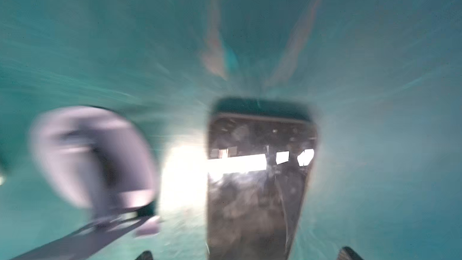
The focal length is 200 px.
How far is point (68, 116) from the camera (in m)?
0.13
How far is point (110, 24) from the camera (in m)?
0.11
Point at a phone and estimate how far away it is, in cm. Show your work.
Position in the image: (257, 198)
Opposite edges: (206, 183), (305, 193)
Size in the image = √((305 − 206)² + (193 − 183)²) = 100 px
Real size ≈ 7.3 cm
Depth = focal length × real size / size in the image = 200 × 7.3 / 100 = 14.6 cm
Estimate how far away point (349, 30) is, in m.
0.10
